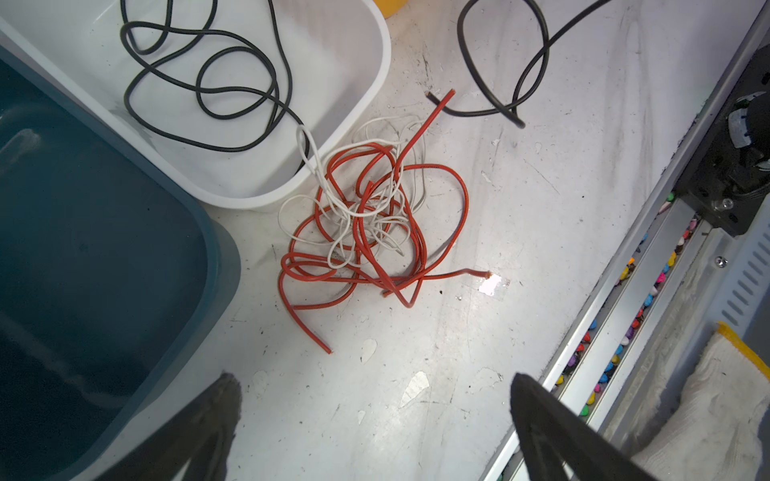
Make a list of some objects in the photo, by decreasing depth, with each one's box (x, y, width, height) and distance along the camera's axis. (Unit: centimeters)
1. white plastic bin: [0, 0, 391, 209], 22.9 cm
2. red wire: [278, 90, 213, 264], 21.7 cm
3. white wire: [278, 114, 149, 155], 16.9 cm

